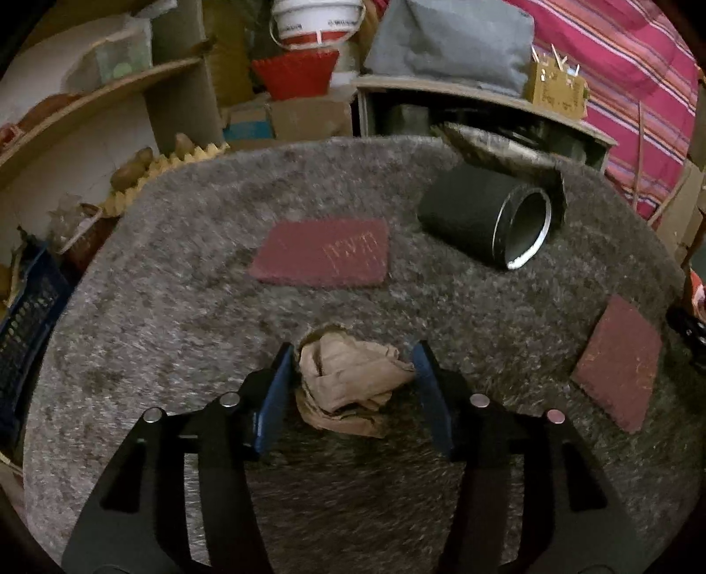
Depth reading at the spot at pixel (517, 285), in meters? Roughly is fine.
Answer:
~0.15 metres
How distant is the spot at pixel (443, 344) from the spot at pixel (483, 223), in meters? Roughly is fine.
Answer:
~0.08 metres
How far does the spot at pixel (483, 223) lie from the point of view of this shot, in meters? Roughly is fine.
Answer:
~0.15 metres
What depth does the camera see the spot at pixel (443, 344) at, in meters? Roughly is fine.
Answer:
~0.13 metres
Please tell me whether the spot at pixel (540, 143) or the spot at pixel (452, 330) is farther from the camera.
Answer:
the spot at pixel (540, 143)
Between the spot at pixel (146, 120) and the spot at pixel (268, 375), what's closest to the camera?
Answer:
the spot at pixel (268, 375)
